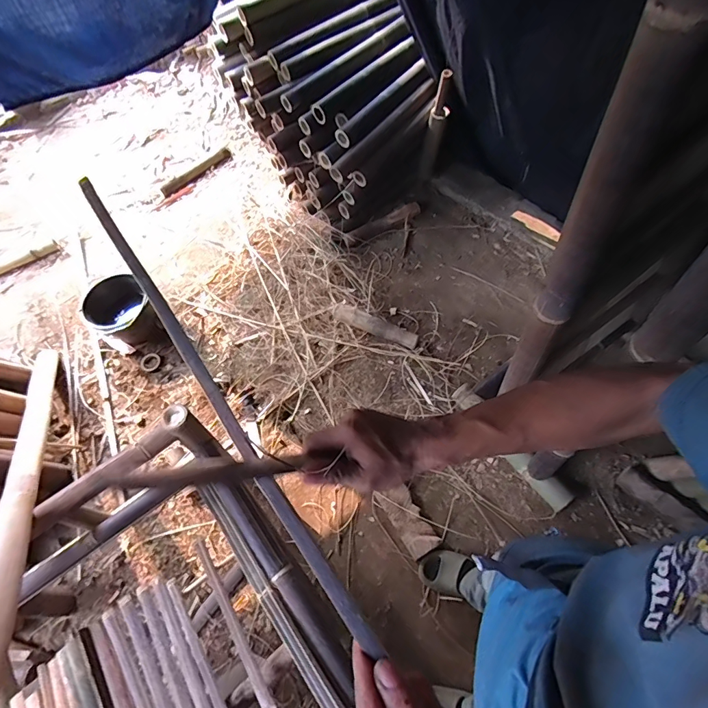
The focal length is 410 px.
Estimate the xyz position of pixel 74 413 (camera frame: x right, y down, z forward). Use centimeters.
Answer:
(-108.5, 23.0, 159.8)

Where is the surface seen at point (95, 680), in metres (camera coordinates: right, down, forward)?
(-0.560, 0.708, 0.893)

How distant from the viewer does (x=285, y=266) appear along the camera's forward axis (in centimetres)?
183.5

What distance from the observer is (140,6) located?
155.0cm

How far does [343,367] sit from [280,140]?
39.54 inches

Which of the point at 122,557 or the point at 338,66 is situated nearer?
the point at 122,557

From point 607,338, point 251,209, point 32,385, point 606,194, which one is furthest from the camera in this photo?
point 251,209

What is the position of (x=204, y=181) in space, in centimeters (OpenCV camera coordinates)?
(-80.2, -92.7, 220.9)

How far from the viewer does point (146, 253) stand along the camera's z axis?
199.1 centimetres

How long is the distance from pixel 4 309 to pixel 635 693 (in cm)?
245.2

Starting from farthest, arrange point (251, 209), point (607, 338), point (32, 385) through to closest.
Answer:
1. point (251, 209)
2. point (32, 385)
3. point (607, 338)

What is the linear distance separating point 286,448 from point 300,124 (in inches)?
49.95

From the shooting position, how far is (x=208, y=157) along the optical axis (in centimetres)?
229.5

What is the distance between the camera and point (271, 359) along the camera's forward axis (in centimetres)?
166.0

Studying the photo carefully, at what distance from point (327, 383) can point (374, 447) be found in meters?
1.231

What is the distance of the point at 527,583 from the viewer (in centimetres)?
47.0

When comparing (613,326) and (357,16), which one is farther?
(357,16)

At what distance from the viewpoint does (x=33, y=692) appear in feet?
2.951

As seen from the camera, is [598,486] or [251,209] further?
[251,209]

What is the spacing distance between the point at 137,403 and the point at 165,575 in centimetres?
64.4

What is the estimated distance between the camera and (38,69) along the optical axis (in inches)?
57.81

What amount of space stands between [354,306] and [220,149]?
137.7 cm

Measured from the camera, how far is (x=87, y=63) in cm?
155.4
